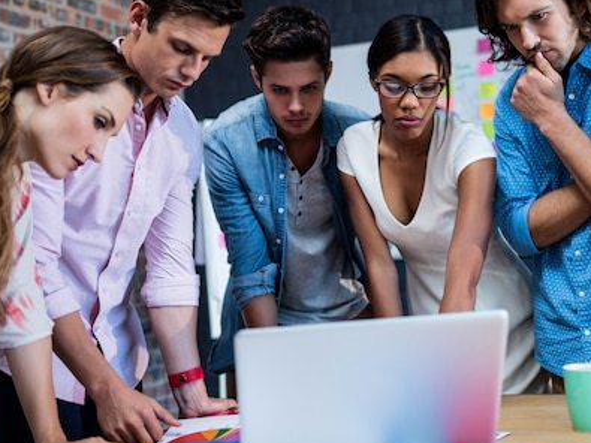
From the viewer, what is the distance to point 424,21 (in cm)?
194

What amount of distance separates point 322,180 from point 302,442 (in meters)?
1.21

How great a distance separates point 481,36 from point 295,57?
2.36m

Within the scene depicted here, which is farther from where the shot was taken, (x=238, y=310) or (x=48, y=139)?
(x=238, y=310)

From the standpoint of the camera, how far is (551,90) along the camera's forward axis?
1.78 meters

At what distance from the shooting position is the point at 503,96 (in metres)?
1.99

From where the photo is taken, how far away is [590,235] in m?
1.77

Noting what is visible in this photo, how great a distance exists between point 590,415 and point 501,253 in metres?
0.75

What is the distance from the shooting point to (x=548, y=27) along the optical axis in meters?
1.81

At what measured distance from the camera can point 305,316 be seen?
91.0 inches

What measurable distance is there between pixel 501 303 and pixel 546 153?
37 centimetres

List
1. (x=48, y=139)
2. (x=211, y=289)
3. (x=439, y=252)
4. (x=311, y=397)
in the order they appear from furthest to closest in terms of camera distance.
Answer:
(x=211, y=289) > (x=439, y=252) > (x=48, y=139) > (x=311, y=397)

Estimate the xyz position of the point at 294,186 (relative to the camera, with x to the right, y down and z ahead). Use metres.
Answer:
(0.00, -0.09, 2.27)

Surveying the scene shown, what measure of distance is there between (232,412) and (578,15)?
43.7 inches

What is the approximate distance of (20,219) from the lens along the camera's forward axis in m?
1.41

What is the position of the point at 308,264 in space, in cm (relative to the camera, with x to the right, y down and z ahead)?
(4, 11, 230)

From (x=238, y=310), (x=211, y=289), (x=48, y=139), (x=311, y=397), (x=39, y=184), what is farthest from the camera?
(x=211, y=289)

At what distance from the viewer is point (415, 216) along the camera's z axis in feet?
6.58

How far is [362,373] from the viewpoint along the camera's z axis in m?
1.09

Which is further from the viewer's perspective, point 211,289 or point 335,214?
point 211,289

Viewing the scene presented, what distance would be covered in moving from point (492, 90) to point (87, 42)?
3061 millimetres

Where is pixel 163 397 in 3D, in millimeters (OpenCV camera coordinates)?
(-712, 953, 4686)

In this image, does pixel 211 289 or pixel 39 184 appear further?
pixel 211 289
